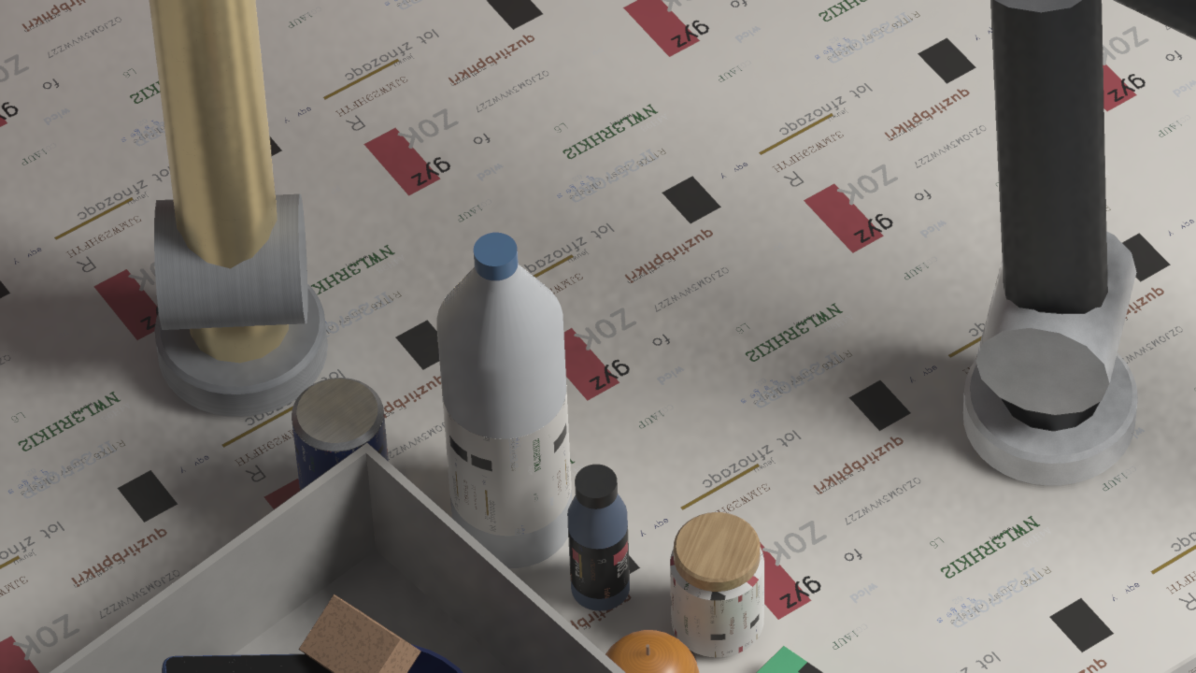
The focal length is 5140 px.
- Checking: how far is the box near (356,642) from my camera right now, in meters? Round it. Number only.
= 3.5
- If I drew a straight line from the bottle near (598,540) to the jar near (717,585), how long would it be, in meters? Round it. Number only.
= 0.1
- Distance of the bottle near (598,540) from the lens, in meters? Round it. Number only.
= 3.6
